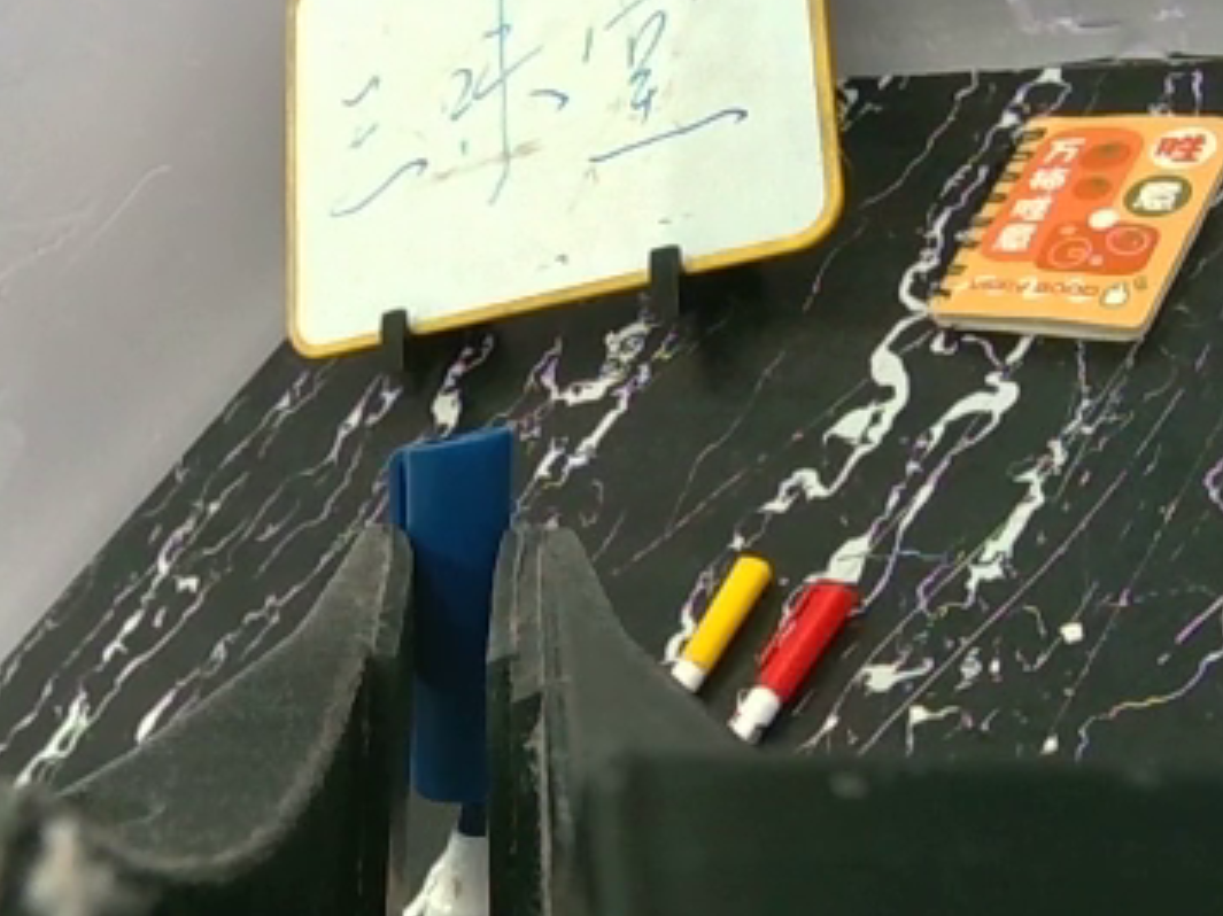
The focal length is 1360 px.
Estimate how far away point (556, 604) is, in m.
0.114
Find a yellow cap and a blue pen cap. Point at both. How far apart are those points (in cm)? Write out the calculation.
Yellow cap: pixel (721, 611), depth ~ 44.3 cm
Blue pen cap: pixel (453, 597), depth ~ 14.4 cm
Offset in the image plane ~ 8.3 cm
Depth offset = 44.3 - 14.4 = 29.9 cm
Total distance = sqrt(offset in the image plane**2 + depth offset**2) = sqrt(8.3**2 + 29.9**2) = 31.0 cm
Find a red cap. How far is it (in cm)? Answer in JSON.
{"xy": [804, 645], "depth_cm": 41.6}
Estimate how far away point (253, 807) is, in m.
0.073
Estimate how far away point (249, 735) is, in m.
0.085
